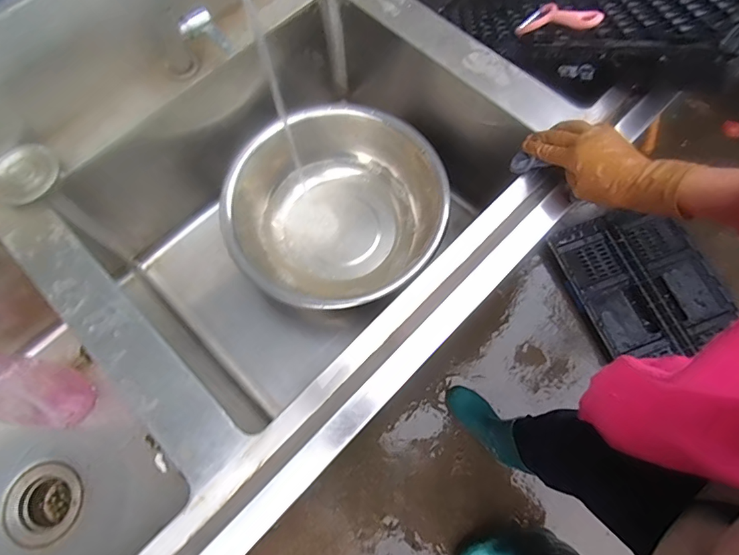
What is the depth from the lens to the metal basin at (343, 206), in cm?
74.0
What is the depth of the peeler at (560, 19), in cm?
68.9
